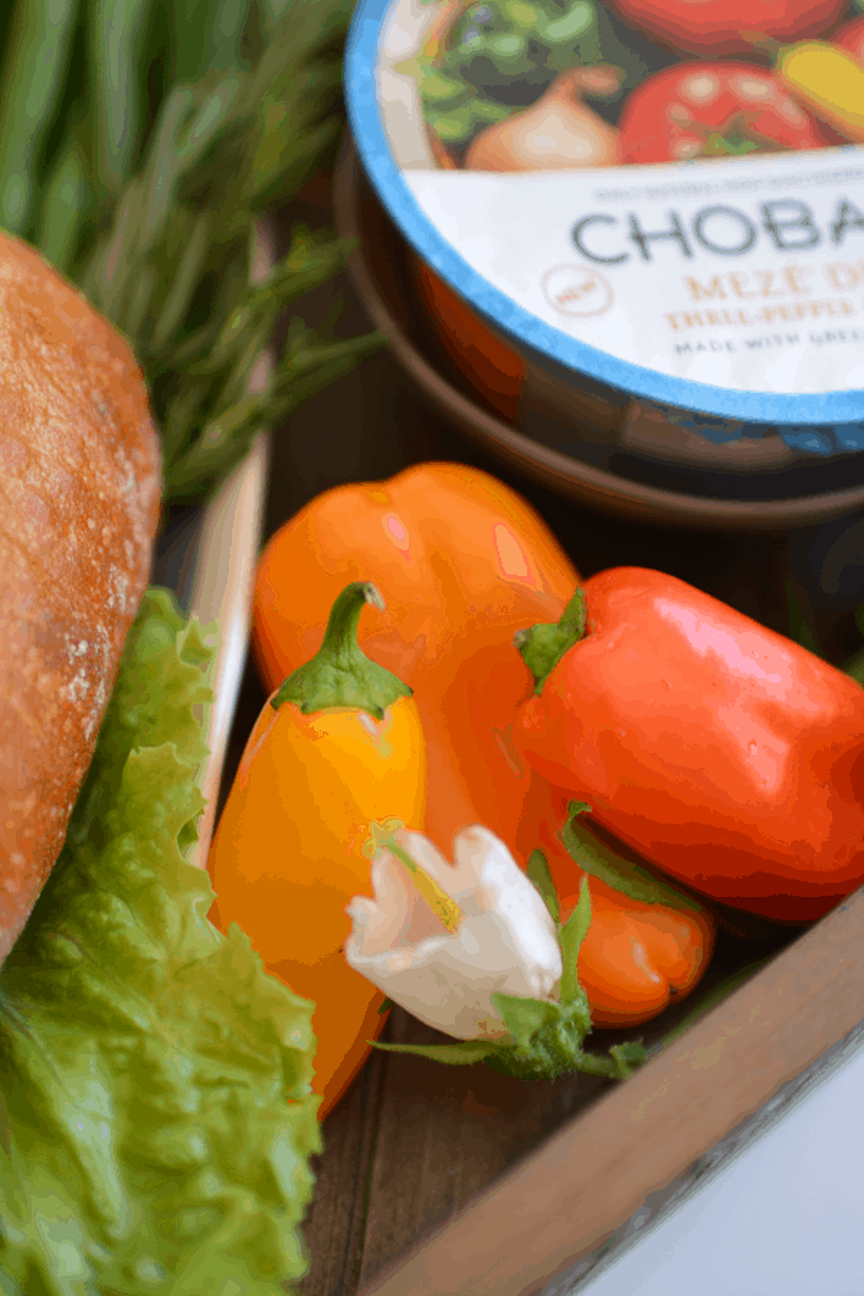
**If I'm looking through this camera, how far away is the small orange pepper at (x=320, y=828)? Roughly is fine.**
179 mm from the camera.

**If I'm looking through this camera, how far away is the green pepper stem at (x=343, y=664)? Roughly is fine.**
182 mm from the camera.

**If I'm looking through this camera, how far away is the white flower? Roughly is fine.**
162 mm from the camera.

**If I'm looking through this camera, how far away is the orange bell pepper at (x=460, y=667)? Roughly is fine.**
207 mm from the camera.

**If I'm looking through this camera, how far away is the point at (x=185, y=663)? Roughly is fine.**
197 mm from the camera.

